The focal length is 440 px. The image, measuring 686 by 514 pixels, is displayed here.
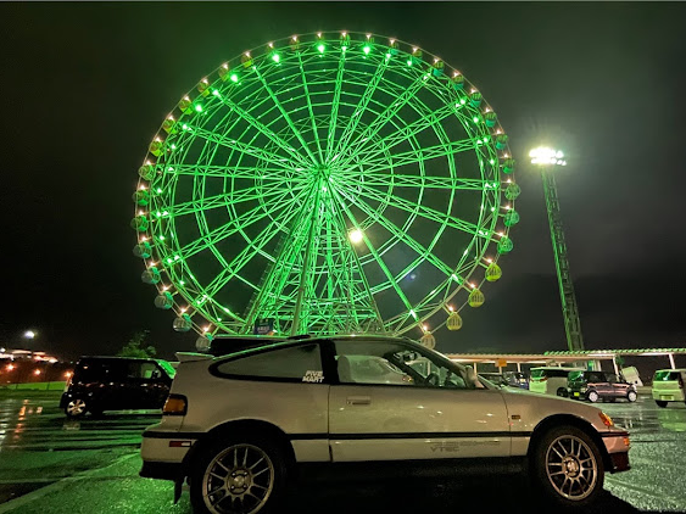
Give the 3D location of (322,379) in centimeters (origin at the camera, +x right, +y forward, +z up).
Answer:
(-17, 381, -104)

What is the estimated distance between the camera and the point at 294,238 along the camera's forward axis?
19022 mm

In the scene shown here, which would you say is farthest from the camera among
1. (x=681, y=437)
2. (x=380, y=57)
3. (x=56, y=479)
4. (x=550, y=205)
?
(x=550, y=205)

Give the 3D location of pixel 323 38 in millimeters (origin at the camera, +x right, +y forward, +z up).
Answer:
(-736, 18070, 8815)

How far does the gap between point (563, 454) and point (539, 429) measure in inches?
12.9

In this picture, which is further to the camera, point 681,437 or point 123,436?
point 123,436

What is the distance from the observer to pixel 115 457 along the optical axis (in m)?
6.33

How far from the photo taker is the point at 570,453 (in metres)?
3.78

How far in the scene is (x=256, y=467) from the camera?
3563 millimetres

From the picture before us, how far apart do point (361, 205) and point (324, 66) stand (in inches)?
231

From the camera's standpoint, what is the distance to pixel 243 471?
3539mm

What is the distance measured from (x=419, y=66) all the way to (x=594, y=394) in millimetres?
16215

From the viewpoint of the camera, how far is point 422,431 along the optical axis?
366 cm

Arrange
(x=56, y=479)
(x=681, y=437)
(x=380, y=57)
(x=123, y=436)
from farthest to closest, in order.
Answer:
(x=380, y=57), (x=123, y=436), (x=681, y=437), (x=56, y=479)

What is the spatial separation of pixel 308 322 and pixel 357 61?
13097mm

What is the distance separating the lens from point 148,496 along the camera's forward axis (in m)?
4.24

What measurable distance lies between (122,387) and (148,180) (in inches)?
367

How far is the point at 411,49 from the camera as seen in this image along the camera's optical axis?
18.2m

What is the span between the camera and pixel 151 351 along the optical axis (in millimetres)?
45571

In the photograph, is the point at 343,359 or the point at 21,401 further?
the point at 21,401

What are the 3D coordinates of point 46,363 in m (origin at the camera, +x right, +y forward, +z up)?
(-26.90, 43.47, -9.76)

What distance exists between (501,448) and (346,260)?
16.9 meters

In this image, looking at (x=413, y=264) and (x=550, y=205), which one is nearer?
(x=413, y=264)
